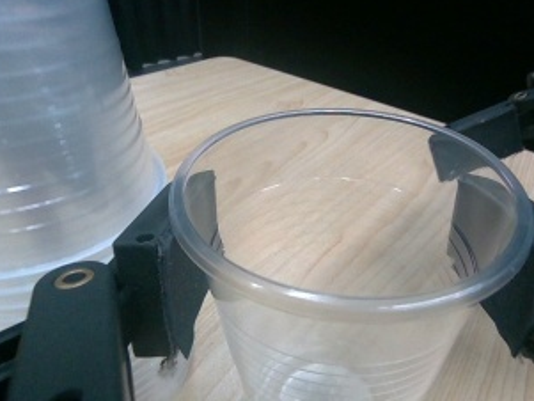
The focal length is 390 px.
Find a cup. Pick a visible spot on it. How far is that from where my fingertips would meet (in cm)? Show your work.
Where the fingertips would meet: pixel (332, 214), depth ≈ 11.4 cm
Cup: pixel (355, 325), depth ≈ 6.2 cm
Forward = object depth − fingertip depth = 6.2 − 11.4 = -5.2 cm
Right of the fingertips ≈ -0.1 cm
Down from the fingertips ≈ 1.5 cm
Total distance = √(forward² + right² + down²) = √((-5.2)² + (-0.1)² + 1.5²) = 5.4 cm
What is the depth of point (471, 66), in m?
0.702
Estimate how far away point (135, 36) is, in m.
2.041
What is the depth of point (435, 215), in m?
0.123
